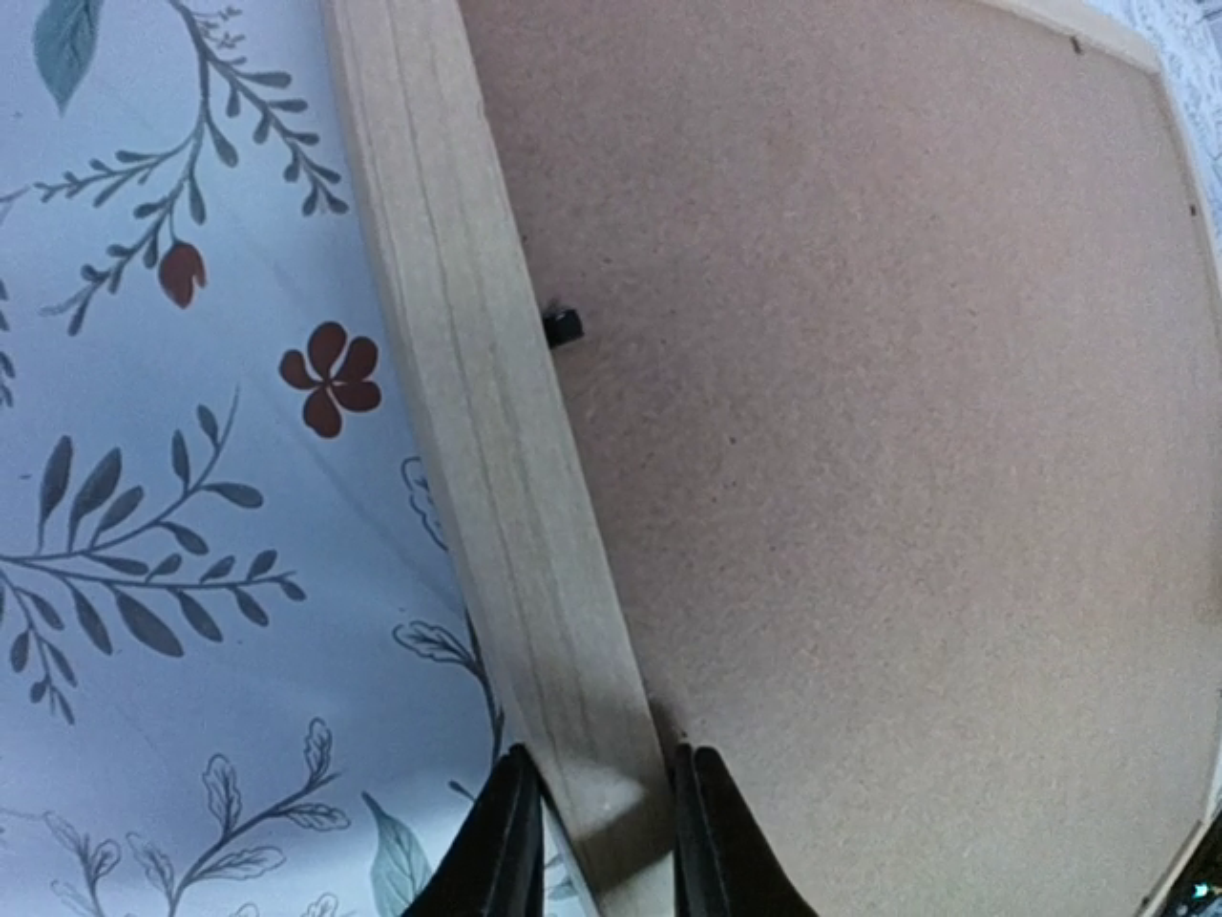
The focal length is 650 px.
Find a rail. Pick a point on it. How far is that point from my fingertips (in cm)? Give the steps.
Where the fingertips would meet: at (607, 779), depth ~ 9.4 cm
Rail: at (487, 423), depth ~ 8.4 cm
Forward = object depth - fingertip depth = 8.4 - 9.4 = -1.0 cm
Right of the fingertips ~ -1.6 cm
Down from the fingertips ~ -5.5 cm
Total distance = sqrt(forward**2 + right**2 + down**2) = sqrt((-1.0)**2 + (-1.6)**2 + (-5.5)**2) = 5.8 cm
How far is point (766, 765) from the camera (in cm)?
11.4
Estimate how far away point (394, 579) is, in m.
0.10
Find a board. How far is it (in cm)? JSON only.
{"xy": [564, 321], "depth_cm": 10.0}
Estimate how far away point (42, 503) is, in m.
0.08
